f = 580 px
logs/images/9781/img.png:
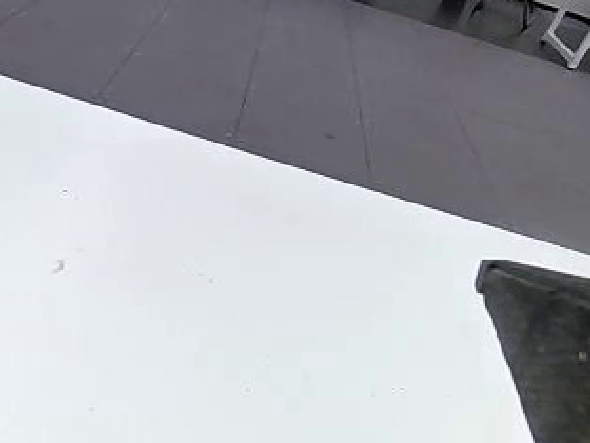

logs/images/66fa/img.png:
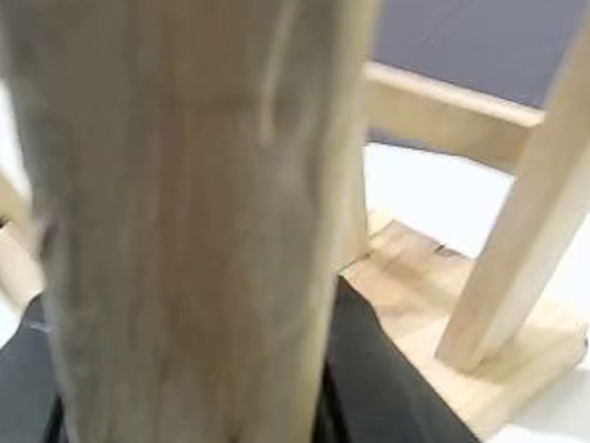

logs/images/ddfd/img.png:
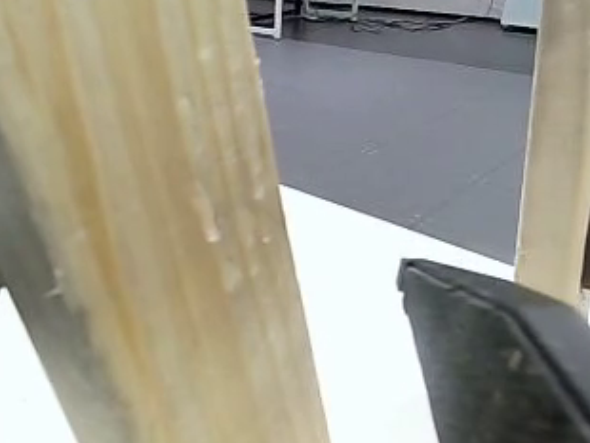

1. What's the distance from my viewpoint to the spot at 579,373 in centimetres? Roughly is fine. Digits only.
6
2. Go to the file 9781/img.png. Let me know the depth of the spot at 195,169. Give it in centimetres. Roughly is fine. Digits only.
37
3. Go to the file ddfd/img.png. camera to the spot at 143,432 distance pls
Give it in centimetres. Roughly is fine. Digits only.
7
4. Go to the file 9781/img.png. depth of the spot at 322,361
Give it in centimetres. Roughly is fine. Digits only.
28
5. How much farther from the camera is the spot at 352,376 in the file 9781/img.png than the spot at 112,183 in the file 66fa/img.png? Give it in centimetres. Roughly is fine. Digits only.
22
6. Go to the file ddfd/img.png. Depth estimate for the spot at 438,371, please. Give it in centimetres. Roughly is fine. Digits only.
9
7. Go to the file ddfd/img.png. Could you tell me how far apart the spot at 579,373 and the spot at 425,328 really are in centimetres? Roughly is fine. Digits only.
4
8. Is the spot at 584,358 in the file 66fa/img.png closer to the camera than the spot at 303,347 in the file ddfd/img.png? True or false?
false
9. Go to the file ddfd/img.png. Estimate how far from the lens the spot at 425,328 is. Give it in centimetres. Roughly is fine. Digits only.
10
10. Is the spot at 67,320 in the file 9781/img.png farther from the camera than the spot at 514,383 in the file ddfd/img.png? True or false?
true
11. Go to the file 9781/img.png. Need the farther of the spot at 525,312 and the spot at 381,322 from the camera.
spot at 381,322
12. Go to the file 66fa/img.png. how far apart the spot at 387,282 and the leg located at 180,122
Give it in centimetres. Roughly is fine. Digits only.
27
